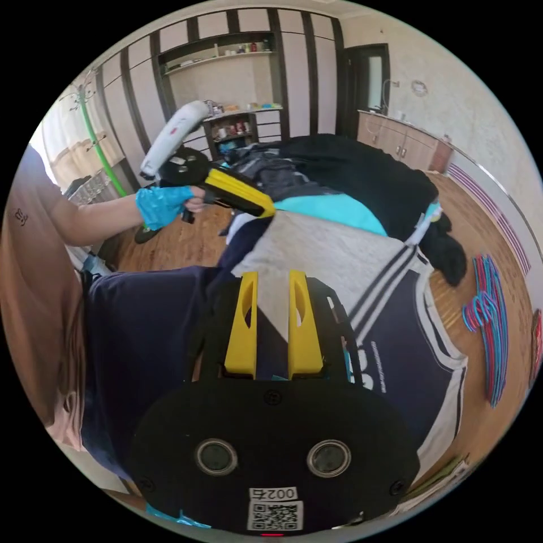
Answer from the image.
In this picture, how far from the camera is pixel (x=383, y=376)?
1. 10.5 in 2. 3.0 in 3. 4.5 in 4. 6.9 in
4
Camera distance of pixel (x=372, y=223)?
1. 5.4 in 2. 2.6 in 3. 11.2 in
3
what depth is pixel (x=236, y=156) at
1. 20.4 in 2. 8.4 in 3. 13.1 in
1
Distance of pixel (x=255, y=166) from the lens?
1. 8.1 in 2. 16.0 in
2
